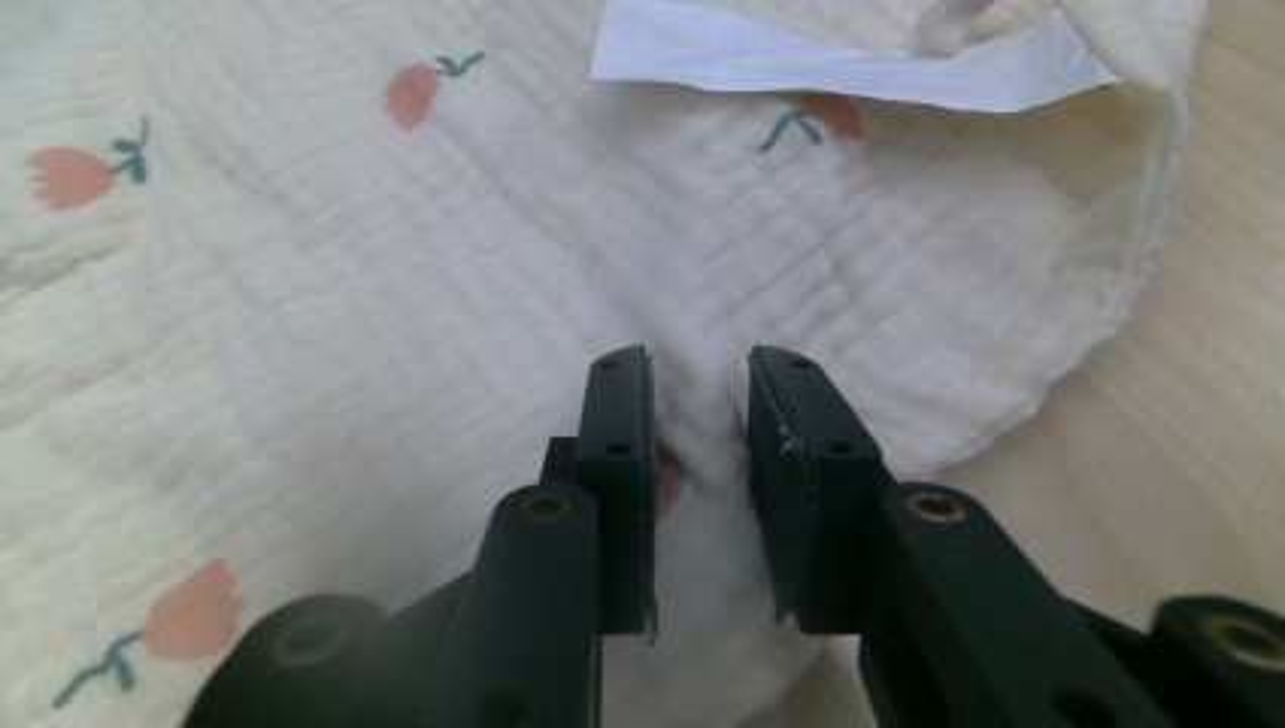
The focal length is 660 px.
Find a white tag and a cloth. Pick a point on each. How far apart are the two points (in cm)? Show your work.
White tag: at (677, 40), depth: about 13.6 cm
Cloth: at (350, 219), depth: about 13.3 cm
Offset in the image plane: about 7.7 cm
Depth offset = 13.6 - 13.3 = 0.3 cm
Straight-line distance = sqrt(offset in the image plane^2 + depth offset^2) = sqrt(7.7^2 + 0.3^2) = 7.7 cm
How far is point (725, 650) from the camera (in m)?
0.082
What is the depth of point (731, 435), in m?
0.094
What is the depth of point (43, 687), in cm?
10.1
